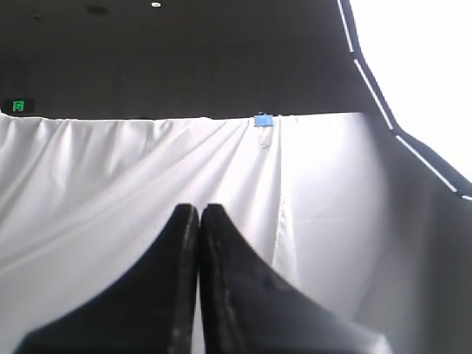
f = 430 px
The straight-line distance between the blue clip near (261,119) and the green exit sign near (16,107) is 399.6 centimeters.
